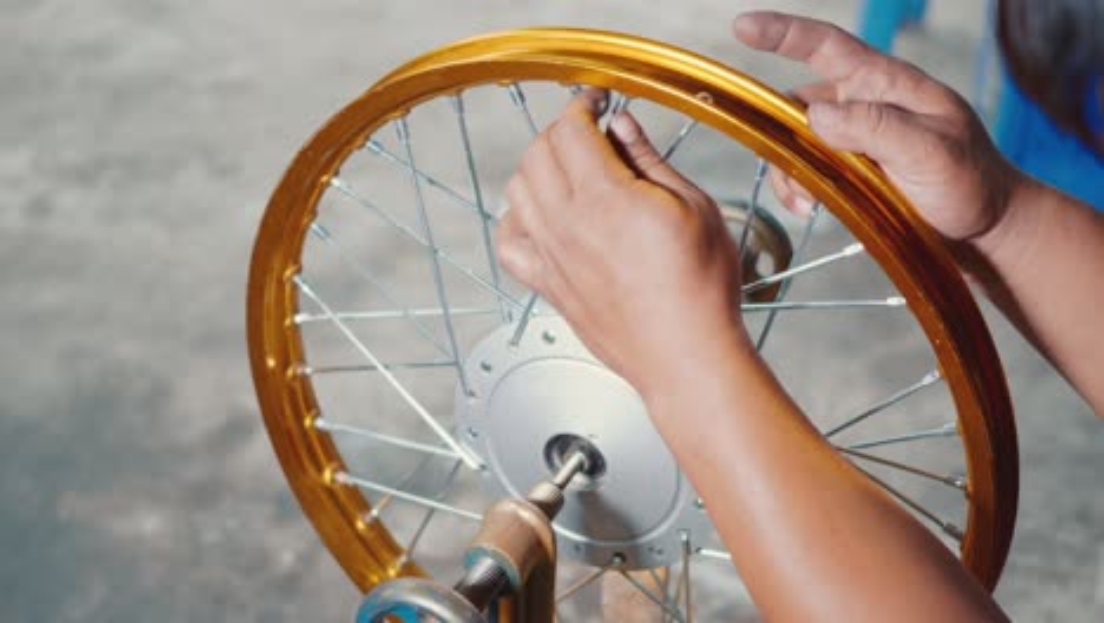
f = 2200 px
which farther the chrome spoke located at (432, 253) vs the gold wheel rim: chrome spoke
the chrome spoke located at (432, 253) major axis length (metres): 0.15
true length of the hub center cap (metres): 0.16
